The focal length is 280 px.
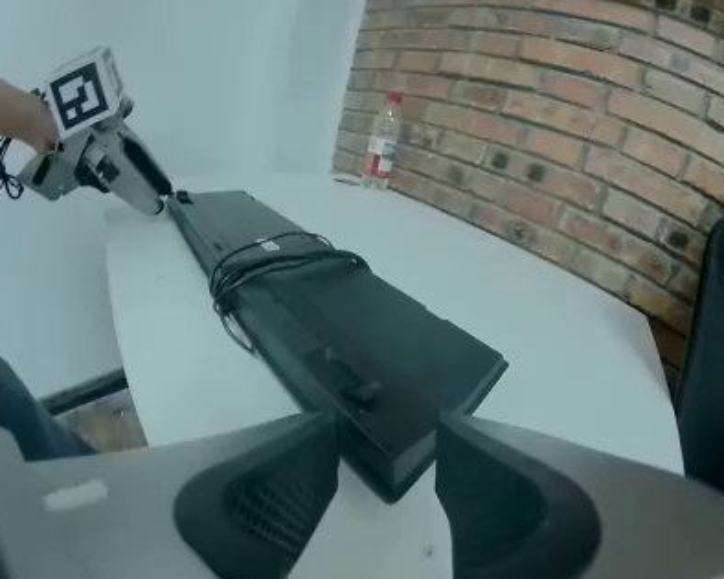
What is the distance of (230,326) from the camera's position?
0.620 ft

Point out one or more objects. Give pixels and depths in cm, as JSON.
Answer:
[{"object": "keyboard", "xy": [337, 328], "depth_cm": 15.9}]

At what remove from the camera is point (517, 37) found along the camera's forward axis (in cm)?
38.0

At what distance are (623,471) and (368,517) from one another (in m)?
0.102

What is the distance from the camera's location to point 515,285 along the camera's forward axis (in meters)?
0.341

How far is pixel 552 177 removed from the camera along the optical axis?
0.426 metres

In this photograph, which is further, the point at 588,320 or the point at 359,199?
the point at 359,199

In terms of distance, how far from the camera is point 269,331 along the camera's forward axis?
0.509 ft

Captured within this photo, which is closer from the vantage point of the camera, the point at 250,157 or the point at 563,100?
the point at 563,100

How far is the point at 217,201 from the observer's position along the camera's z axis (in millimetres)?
335

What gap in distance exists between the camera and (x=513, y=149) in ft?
1.517

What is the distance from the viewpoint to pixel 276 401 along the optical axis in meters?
0.149

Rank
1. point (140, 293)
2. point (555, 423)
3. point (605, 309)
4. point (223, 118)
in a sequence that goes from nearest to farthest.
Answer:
point (555, 423) → point (140, 293) → point (605, 309) → point (223, 118)

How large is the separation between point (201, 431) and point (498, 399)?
18.2 cm

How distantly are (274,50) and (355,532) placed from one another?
2.871 feet

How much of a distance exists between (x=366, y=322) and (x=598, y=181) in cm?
50.3

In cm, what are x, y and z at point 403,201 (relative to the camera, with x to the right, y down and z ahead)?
(9.3, -20.3, 61.8)

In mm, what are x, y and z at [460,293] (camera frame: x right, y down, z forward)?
(108, 4, 294)
